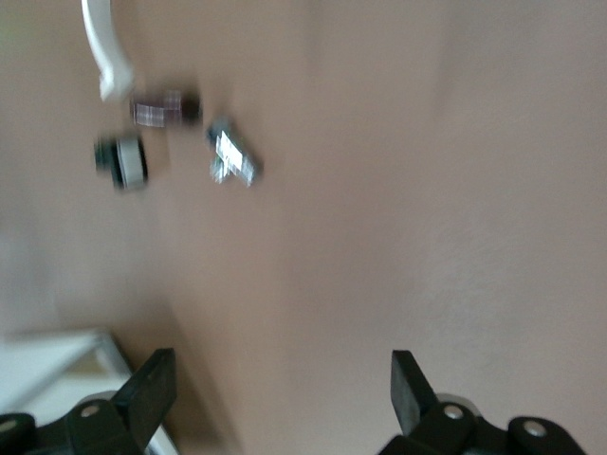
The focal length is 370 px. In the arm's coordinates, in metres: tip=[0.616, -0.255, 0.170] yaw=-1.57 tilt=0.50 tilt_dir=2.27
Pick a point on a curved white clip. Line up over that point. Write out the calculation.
Curved white clip: at (117, 78)
Going straight down, the gripper lands at: (373, 228)
Offset right in the image ≈ -0.245 m
Offset up in the image ≈ 0.124 m
Image right, in the arm's axes = (cos(yaw), sin(yaw)) = (cos(-1.57), sin(-1.57)) = (0.001, -1.000)
Image up, in the arm's axes = (-sin(yaw), cos(yaw)) = (1.000, 0.001)
Move = offset right × image right + offset up × image up = -0.245 × (0.001, -1.000) + 0.124 × (1.000, 0.001) = (0.124, 0.245) m
New position = tip + move = (0.616, -0.255) + (0.124, 0.245) = (0.740, -0.010) m
Distance to move = √(0.124² + 0.245²) = 0.275 m
Lined up already (within 0.02 m)? 0.275 ≥ 0.02, so no
